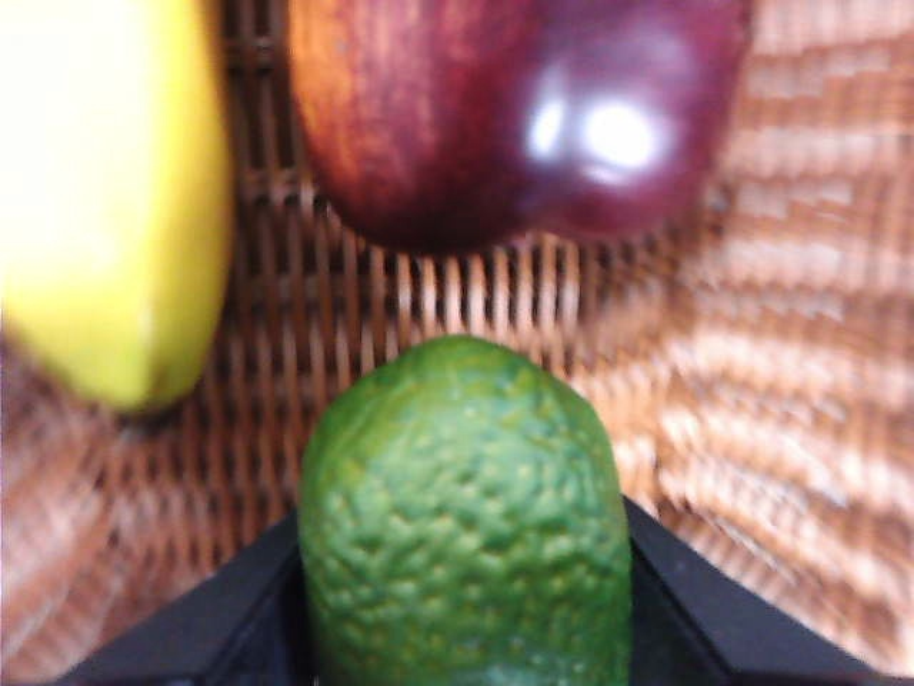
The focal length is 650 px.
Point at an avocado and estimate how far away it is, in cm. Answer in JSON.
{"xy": [464, 528], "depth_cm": 7.4}
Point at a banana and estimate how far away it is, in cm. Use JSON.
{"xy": [116, 149], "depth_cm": 9.4}
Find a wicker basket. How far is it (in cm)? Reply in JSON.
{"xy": [737, 343], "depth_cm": 13.6}
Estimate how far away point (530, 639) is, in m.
0.075
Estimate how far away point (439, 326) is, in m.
0.150
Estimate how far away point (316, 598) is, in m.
0.084
